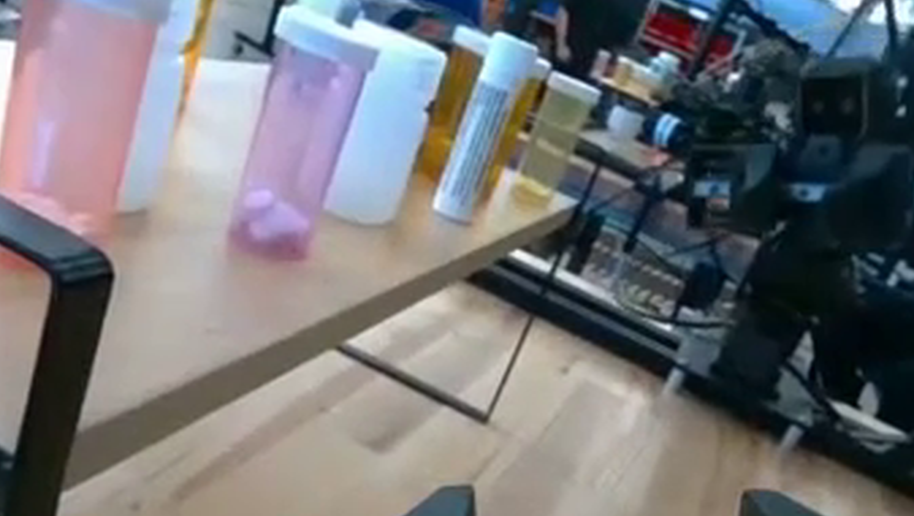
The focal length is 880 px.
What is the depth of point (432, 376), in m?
0.575
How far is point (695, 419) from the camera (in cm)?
69.3
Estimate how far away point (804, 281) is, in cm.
70.6
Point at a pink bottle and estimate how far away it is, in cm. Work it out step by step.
Pixel: (324, 63)
Edge pixels: (256, 251), (333, 22)
Size in pixels = √((333 - 256)² + (251 - 22)²) = 242 px
Actual size ≈ 6.2 cm
Depth = focal length × actual size / size in pixels = 880 × 6.2 / 242 = 22.5 cm
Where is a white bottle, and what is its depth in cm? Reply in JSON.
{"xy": [511, 61], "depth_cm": 34.6}
